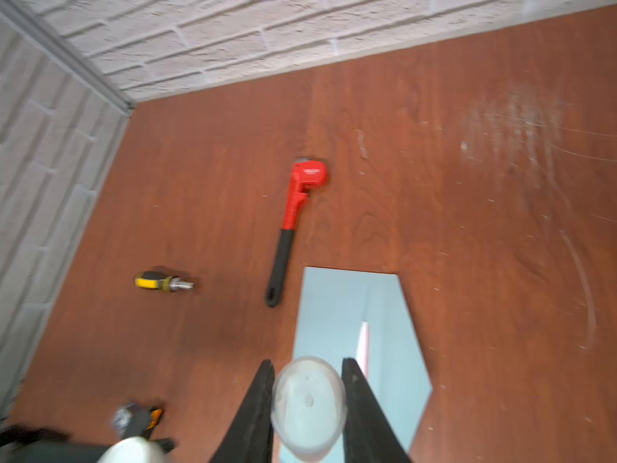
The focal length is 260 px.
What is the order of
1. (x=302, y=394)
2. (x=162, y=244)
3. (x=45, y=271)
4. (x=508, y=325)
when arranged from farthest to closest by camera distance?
(x=45, y=271) → (x=162, y=244) → (x=508, y=325) → (x=302, y=394)

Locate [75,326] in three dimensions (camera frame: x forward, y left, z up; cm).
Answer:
(50.3, 44.8, -17.1)

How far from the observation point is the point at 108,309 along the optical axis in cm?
48.9

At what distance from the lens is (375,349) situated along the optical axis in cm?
32.0

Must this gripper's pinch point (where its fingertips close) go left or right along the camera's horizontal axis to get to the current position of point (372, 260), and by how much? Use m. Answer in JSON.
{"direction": "right", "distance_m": 0.088}

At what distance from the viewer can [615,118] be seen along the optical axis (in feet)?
1.031

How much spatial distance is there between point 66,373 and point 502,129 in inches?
31.64

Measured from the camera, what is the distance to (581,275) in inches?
11.02

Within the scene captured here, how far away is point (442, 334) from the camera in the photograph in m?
0.304

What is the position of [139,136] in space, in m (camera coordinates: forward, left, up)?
(0.639, 0.417, 0.221)

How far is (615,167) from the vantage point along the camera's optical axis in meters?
0.299

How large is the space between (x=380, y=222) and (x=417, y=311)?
0.390 ft

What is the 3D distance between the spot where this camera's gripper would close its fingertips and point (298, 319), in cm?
27.6

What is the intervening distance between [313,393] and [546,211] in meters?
0.366

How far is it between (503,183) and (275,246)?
0.323m

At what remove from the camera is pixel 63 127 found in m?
0.614

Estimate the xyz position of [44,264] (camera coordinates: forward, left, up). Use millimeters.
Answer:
(591, 601, -71)

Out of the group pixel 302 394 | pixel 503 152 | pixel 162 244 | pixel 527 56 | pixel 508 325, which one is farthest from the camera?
pixel 162 244

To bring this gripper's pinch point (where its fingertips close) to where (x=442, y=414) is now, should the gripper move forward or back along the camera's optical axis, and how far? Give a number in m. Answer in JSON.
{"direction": "forward", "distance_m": 0.186}

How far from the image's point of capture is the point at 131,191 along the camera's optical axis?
580 millimetres

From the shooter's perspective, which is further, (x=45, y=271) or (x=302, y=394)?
(x=45, y=271)

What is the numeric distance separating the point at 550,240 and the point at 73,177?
0.931m

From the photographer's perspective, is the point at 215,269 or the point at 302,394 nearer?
the point at 302,394

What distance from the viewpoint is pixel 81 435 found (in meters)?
0.421

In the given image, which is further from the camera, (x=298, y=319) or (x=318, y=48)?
(x=318, y=48)

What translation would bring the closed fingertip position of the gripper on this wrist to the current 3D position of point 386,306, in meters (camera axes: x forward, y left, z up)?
(0.236, -0.100, -0.040)

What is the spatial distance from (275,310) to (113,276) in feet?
1.190
